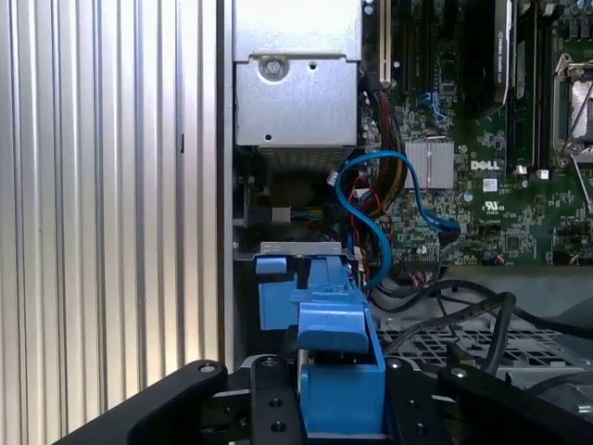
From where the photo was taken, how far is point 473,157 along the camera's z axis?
33.3cm

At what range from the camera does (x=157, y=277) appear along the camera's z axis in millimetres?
353

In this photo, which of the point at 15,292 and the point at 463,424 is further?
the point at 15,292

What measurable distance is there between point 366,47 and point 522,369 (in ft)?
0.94

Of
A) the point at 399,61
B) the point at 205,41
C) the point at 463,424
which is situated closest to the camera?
the point at 463,424

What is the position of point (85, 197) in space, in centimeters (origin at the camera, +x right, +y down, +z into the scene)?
(-20.1, -2.8, 34.9)

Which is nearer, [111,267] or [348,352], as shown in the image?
[348,352]

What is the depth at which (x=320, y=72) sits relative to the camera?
0.19 meters

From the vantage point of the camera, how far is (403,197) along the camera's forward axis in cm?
33.3

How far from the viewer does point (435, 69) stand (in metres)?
0.33

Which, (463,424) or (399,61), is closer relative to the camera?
(463,424)

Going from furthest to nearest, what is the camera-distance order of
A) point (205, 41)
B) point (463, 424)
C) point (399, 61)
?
1. point (205, 41)
2. point (399, 61)
3. point (463, 424)

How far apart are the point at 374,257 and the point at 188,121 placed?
216mm

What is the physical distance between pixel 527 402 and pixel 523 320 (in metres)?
0.30

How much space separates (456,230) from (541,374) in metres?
0.13

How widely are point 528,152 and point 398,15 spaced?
0.16 metres

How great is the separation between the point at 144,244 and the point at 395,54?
0.956 feet

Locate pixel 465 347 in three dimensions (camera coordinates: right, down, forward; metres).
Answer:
(0.139, 0.098, 0.298)

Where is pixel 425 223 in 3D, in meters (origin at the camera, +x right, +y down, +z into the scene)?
(0.118, -0.003, 0.333)

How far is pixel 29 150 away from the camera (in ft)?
1.14

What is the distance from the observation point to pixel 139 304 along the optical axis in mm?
354

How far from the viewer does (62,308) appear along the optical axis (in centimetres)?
35.6

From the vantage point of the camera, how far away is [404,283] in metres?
0.34
